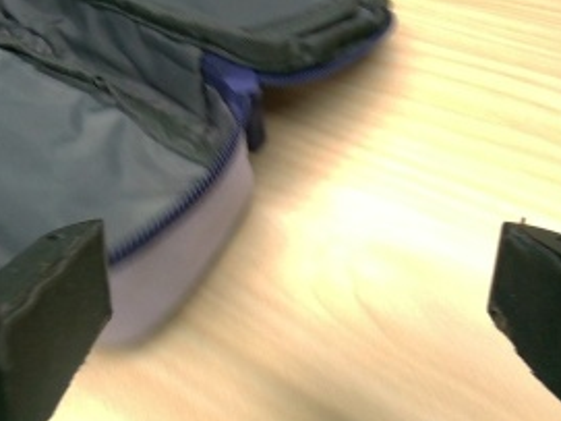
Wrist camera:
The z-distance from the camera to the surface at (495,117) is 193 millimetres.
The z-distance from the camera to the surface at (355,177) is 183 millimetres.
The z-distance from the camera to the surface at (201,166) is 177 millimetres.
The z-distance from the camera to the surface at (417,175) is 181 millimetres.
